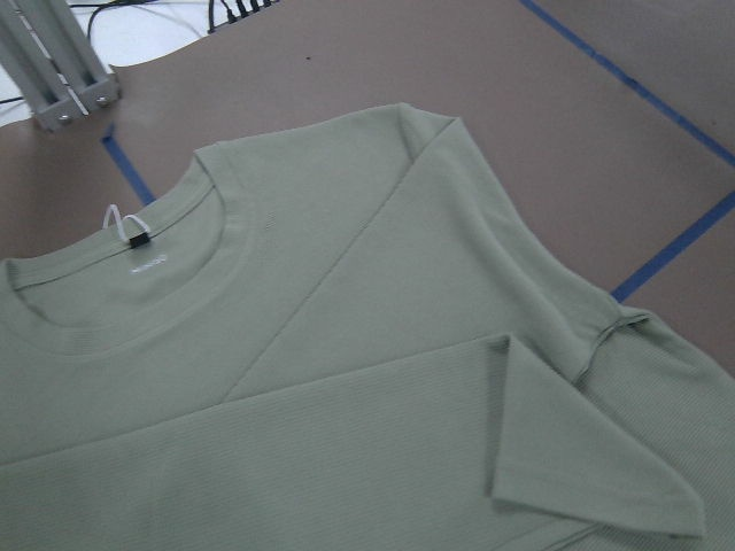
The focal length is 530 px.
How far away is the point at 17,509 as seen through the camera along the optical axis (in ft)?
1.022

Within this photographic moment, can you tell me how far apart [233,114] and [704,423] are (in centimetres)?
41.3

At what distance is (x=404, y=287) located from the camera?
0.377 metres

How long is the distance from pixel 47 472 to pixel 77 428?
0.029 m

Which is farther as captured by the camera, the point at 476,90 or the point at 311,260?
the point at 476,90

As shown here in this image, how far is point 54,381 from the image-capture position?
0.346 m

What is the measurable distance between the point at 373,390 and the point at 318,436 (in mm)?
45

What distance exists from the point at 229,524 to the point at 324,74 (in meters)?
0.362

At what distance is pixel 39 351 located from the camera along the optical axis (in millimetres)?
354

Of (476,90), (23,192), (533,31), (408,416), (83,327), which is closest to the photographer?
(408,416)

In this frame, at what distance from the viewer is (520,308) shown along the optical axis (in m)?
0.364

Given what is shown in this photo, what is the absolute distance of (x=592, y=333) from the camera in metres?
0.358

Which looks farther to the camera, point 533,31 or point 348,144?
point 533,31

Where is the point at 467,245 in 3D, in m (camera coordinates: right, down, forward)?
(0.073, -0.025, 0.390)

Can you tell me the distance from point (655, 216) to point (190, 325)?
1.156ft

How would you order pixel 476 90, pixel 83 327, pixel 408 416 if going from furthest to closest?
pixel 476 90, pixel 83 327, pixel 408 416

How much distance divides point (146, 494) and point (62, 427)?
0.234 feet

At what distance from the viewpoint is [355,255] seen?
38.8cm

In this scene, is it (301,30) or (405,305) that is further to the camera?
(301,30)

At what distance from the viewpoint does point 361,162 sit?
0.426 m

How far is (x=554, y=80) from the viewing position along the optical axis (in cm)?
46.8

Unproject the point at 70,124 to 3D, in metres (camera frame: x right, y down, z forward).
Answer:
(-0.243, -0.126, 0.436)

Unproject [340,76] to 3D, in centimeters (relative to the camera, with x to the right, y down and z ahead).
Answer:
(-2.4, -17.7, 46.8)
